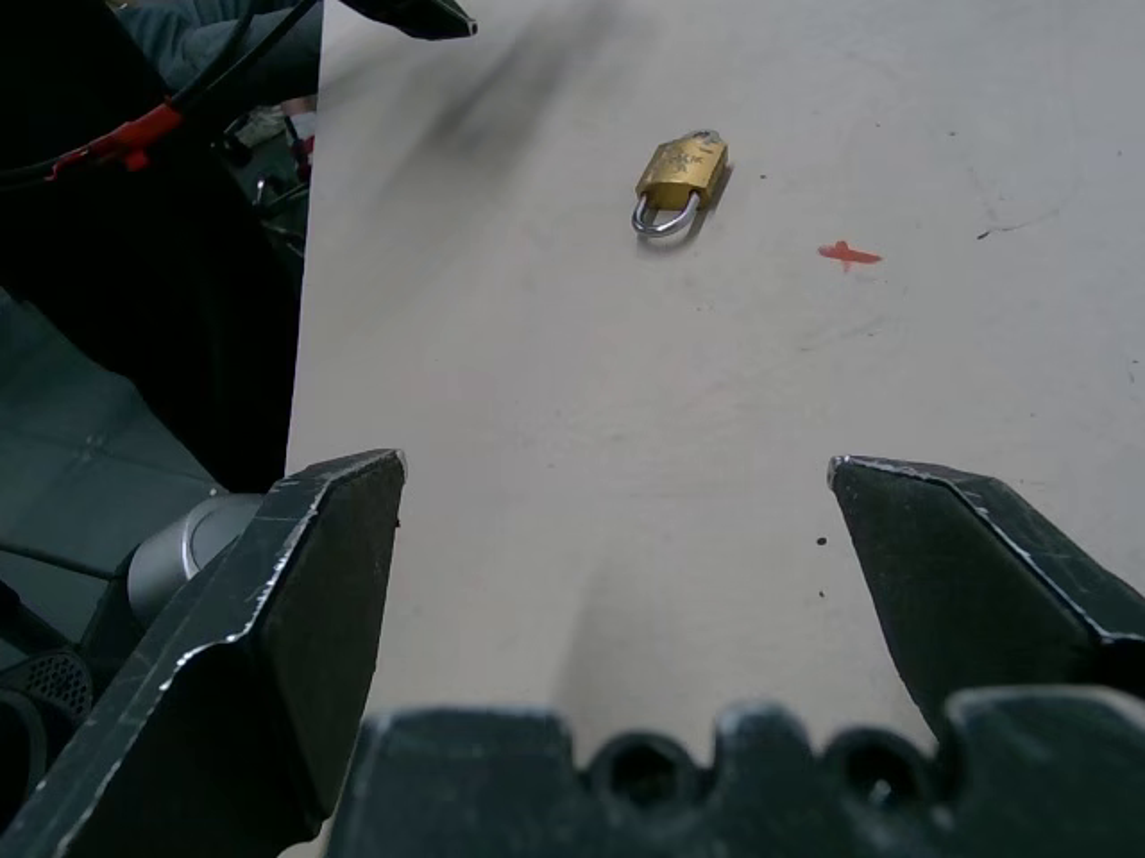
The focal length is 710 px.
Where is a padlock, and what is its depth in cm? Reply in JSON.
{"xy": [680, 177], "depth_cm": 22.2}
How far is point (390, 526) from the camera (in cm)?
9.7
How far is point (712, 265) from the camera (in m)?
0.21
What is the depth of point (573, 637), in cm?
15.5
